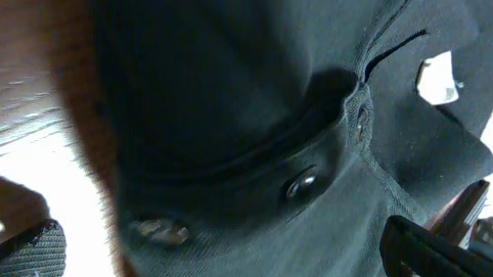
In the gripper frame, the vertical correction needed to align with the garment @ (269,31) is 0.056 metres up.
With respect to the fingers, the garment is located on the right.
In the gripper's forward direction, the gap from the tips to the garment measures 0.008 metres.
